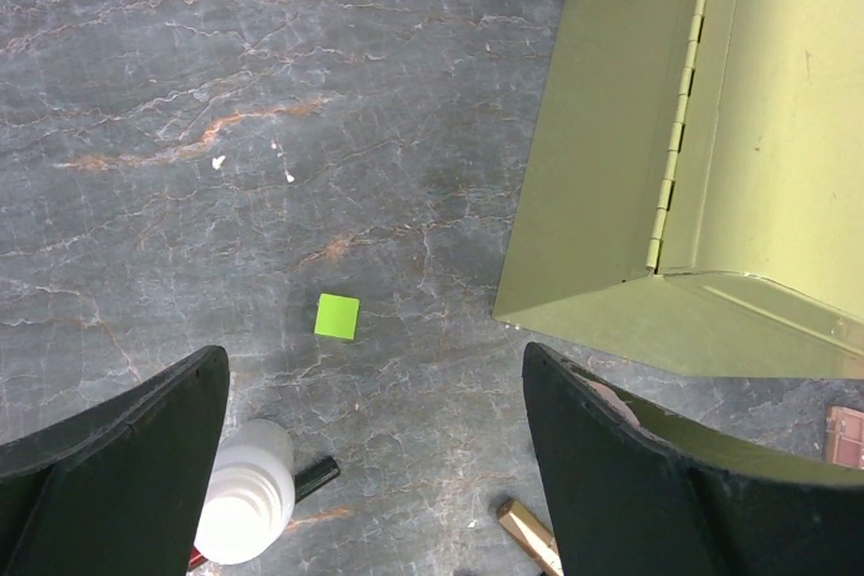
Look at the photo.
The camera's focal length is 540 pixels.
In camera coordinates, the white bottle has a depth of 19.0 centimeters.
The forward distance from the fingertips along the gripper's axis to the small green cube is 12.1 centimeters.
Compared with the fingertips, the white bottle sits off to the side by 4.5 centimeters to the left.
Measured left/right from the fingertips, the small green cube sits 2.3 centimeters to the left.
